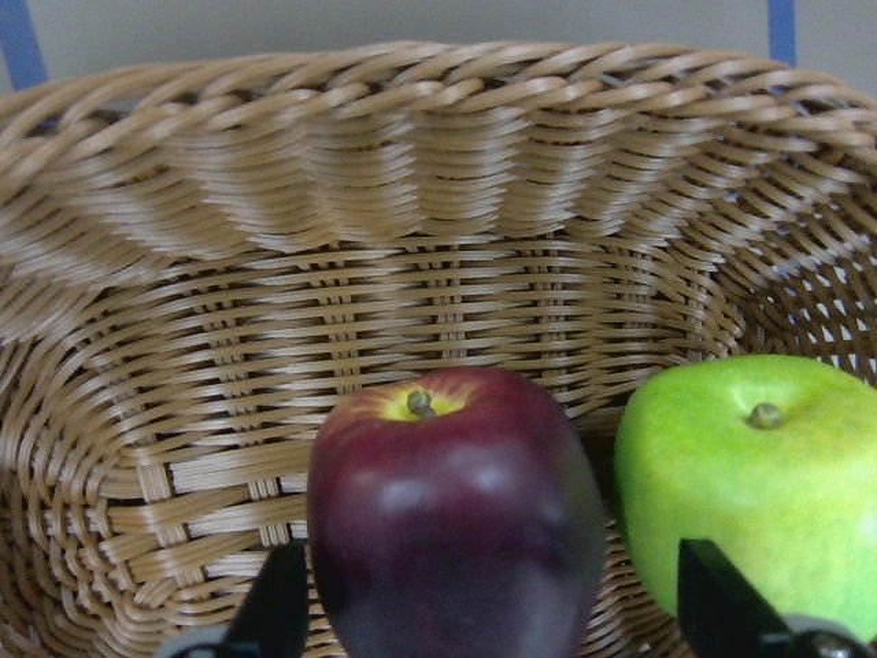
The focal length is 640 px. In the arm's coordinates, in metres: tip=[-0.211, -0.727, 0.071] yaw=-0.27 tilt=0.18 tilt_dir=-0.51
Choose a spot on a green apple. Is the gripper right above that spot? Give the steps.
Green apple: at (747, 453)
Spot straight below the gripper: (488, 560)
Offset right in the image: about 0.068 m
Offset up in the image: about 0.024 m
Image right, in the arm's axes = (cos(yaw), sin(yaw)) = (cos(-0.27), sin(-0.27)) = (0.964, -0.267)
Image up, in the arm's axes = (-sin(yaw), cos(yaw)) = (0.267, 0.964)
Move = offset right * image right + offset up * image up = 0.068 * (0.964, -0.267) + 0.024 * (0.267, 0.964) = (0.072, 0.005) m
New position = tip + move = (-0.211, -0.727) + (0.072, 0.005) = (-0.139, -0.722) m
Length of the move = sqrt(0.072^2 + 0.005^2) = 0.072 m
Lined up (within 0.02 m)? 0.072 >= 0.02, so no
